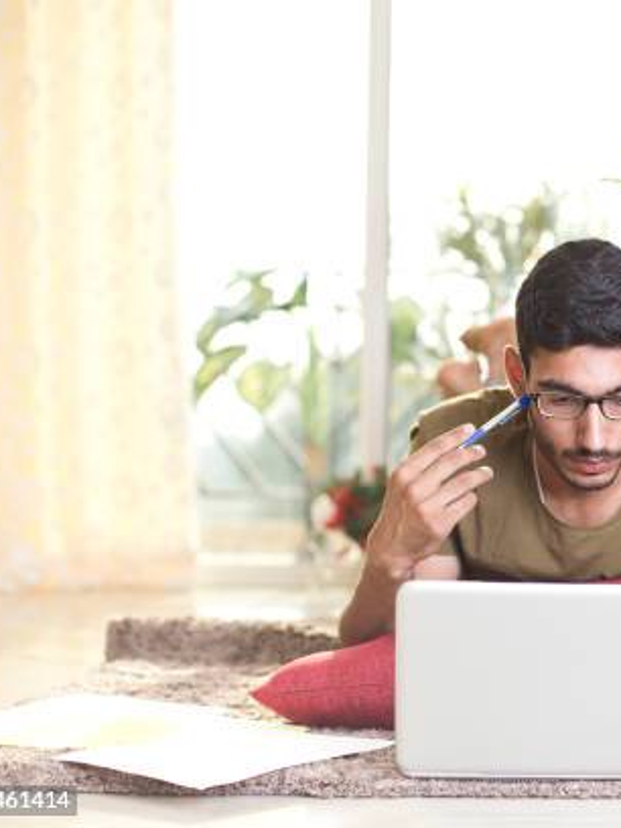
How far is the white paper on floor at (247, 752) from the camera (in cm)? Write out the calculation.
Opposite edges: (61, 758), (392, 742)
Real size: about 35.7 cm
Size in pixels = sqrt((392 - 61)^2 + (758 - 742)^2) = 331 px
Focal length: about 1660 px
Distance = focal length * real size / size in pixels = 1660 * 35.7 / 331 = 179.0 cm
